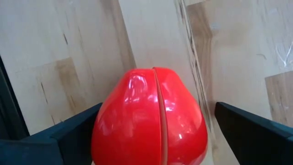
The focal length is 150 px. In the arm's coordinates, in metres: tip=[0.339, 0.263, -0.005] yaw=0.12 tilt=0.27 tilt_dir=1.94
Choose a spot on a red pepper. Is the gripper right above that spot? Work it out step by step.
Red pepper: at (151, 119)
Where the gripper would land: (162, 108)
Error right in the picture: about -0.005 m
Error up in the picture: about 0.006 m (measured in the arm's xy plane; from this camera angle, the point appears below the landing spot)
Picture right, in the arm's axes = (cos(yaw), sin(yaw)) = (cos(0.12), sin(0.12)) = (0.993, 0.120)
Picture up, in the arm's axes = (-sin(yaw), cos(yaw)) = (-0.120, 0.993)
Move = error right * picture right + error up * picture up = -0.005 * (0.993, 0.120) + 0.006 * (-0.120, 0.993) = (-0.006, 0.005) m
Goal = tip + move = (0.339, 0.263) + (-0.006, 0.005) = (0.333, 0.268) m
Length of the move = sqrt((-0.006)^2 + 0.005^2) = 0.008 m
Lined up (within 0.02 m)? 0.008 < 0.02, so yes
